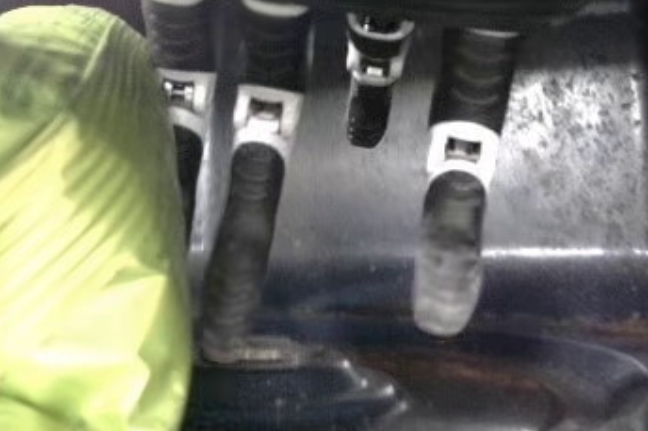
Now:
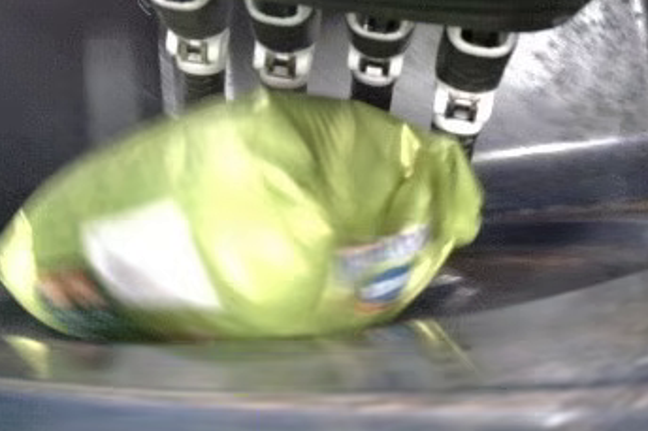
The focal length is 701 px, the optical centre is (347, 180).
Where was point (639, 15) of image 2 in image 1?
[638, 123]
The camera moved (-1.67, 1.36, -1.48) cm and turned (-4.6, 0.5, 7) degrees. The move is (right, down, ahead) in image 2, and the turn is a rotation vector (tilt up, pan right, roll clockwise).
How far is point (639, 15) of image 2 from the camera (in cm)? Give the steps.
Same point in image 1: (638, 123)
Lens distortion: too large to triangulate
Depth ≈ 33.1 cm
